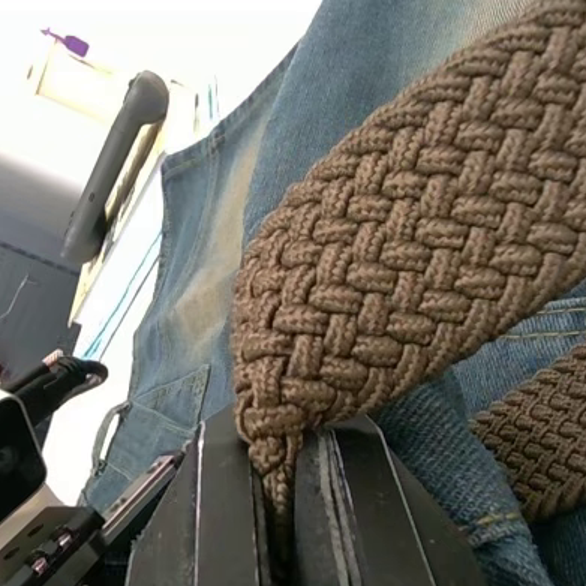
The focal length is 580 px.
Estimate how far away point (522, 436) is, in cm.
12.6
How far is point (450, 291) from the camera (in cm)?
7.1
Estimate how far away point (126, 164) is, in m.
0.648
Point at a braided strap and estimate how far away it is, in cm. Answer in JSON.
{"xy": [570, 134], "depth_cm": 6.9}
